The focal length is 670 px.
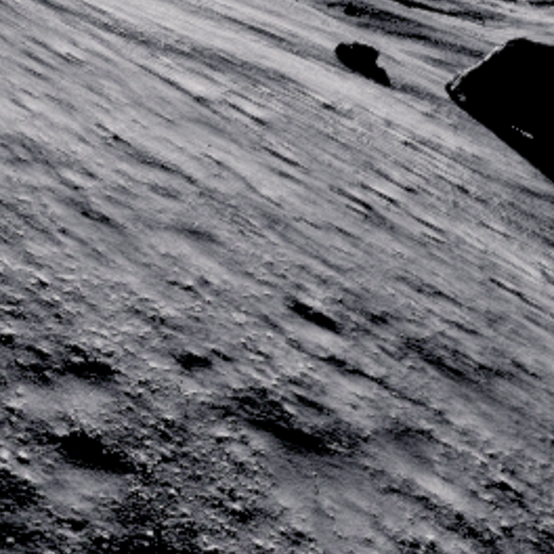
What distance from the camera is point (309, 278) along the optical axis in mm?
10834

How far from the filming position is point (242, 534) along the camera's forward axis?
19.4 ft

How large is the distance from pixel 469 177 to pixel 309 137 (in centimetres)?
919

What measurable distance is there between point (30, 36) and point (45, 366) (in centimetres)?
1069

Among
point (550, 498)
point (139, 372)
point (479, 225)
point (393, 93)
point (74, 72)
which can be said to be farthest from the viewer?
point (393, 93)

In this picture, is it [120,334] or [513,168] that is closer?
[120,334]

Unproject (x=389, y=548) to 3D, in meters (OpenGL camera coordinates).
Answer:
(1.06, -2.64, -6.68)

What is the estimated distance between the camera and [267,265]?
34.3 ft

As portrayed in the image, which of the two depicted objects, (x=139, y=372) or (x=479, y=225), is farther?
(x=479, y=225)

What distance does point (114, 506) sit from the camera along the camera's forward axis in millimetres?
5442

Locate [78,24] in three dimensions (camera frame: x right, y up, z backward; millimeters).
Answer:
(-5516, 6978, -18036)

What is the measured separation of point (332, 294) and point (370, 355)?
141 cm

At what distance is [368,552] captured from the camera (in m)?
6.49

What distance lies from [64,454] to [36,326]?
5.29 ft

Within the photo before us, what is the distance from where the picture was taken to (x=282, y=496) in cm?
652

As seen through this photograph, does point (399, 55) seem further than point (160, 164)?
Yes

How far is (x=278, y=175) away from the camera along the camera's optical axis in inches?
573

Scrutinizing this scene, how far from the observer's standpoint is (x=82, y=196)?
9.34 m

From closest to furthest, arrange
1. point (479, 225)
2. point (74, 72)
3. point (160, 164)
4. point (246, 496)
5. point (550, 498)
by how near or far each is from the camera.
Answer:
point (246, 496) < point (550, 498) < point (160, 164) < point (74, 72) < point (479, 225)

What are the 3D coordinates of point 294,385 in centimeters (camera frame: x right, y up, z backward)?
(18, -130, -814)

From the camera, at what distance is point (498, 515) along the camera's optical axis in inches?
318

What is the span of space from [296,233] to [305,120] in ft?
30.3

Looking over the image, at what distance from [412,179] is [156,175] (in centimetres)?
1115
